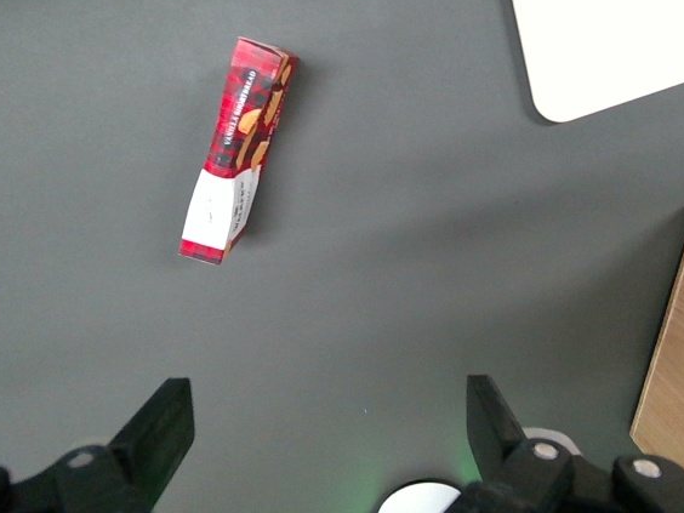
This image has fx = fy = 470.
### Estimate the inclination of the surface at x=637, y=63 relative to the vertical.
89°

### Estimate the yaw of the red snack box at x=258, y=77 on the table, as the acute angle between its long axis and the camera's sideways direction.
70°

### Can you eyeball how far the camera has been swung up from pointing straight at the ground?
21°

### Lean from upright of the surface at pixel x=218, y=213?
85°

